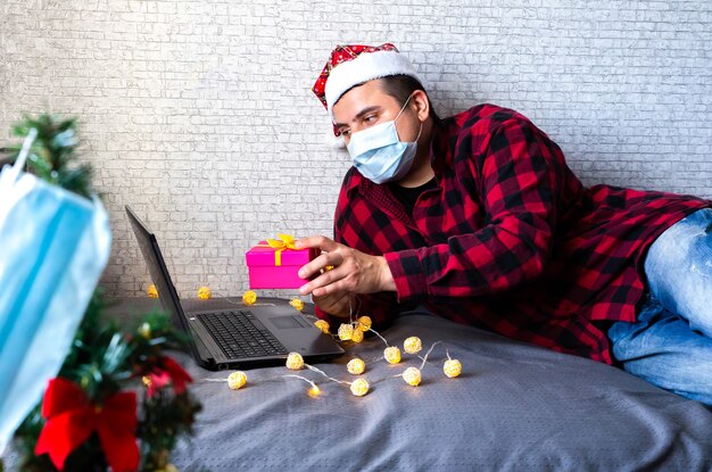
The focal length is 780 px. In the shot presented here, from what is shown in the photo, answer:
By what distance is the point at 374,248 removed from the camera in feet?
5.79

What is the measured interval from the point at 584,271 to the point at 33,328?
1.29m

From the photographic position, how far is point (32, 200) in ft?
1.50

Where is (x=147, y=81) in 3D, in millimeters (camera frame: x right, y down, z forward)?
(-481, -356, 1786)

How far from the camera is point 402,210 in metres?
1.74

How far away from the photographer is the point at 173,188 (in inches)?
72.5

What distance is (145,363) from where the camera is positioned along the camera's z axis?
1.65 feet

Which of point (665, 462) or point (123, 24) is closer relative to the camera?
point (665, 462)

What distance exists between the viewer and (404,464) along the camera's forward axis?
1068mm

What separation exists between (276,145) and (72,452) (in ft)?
4.62

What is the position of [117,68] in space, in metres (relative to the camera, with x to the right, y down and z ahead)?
(-0.55, -0.38, 1.77)

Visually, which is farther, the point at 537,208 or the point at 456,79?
the point at 456,79

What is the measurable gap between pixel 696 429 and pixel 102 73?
1.41 metres

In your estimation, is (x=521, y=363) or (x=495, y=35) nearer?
(x=521, y=363)

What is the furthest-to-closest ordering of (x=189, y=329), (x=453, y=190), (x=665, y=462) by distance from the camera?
1. (x=453, y=190)
2. (x=189, y=329)
3. (x=665, y=462)

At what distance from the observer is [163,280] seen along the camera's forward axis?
124 cm

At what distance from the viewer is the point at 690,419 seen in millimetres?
1234

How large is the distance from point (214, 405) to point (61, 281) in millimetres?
755

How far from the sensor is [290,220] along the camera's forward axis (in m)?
1.89

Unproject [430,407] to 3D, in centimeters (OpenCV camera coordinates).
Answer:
(11, 26, 119)

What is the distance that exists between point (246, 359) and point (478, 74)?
932 millimetres

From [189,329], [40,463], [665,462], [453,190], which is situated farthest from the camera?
[453,190]

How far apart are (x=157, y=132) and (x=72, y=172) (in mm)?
1376
